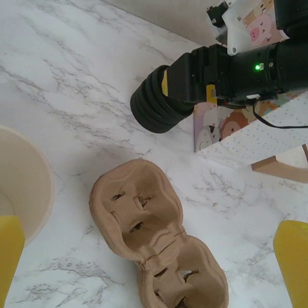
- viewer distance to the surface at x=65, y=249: 28.3 cm
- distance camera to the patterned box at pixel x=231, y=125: 41.1 cm
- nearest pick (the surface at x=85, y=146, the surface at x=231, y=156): The surface at x=85, y=146
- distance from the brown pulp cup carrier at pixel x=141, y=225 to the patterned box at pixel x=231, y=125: 21.6 cm
